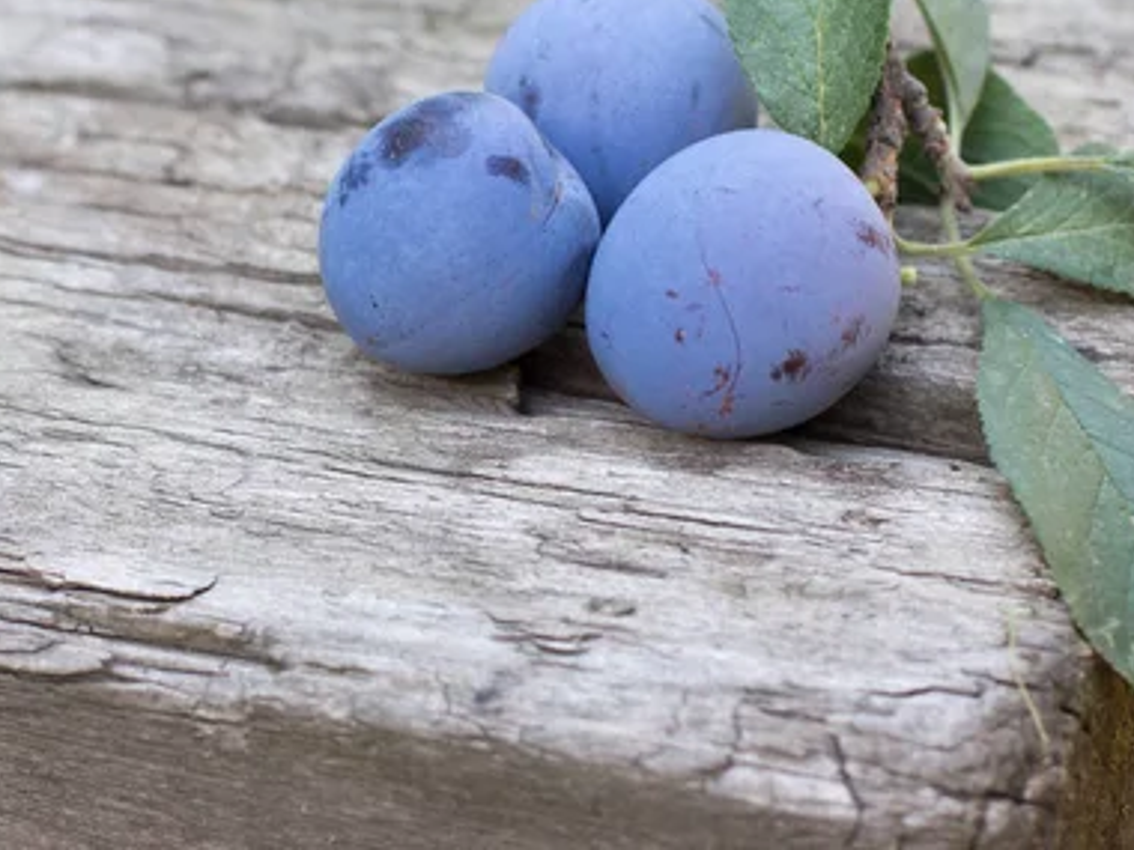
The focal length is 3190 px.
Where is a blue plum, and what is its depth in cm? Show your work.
Position in the image: (744, 287)
Endpoints: (613, 386), (866, 192)
Apparent size = √((866 - 613)² + (386 - 192)²) = 319 px
True size ≈ 3.1 cm
Depth = focal length × true size / apparent size = 3190 × 3.1 / 319 = 31.0 cm
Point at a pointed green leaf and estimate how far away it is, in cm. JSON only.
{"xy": [1126, 514], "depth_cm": 29.9}
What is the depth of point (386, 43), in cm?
40.2
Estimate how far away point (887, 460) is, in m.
0.318
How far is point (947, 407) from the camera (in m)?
0.325
